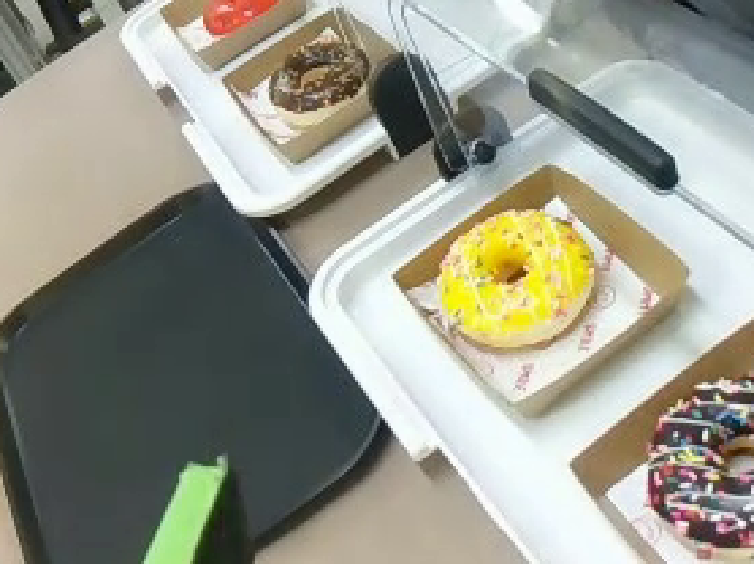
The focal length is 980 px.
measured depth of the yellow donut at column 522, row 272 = 0.583 meters.
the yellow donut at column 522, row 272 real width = 0.091 meters.
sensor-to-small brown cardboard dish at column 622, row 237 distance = 0.580 meters.
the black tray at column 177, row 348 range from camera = 0.673 meters.
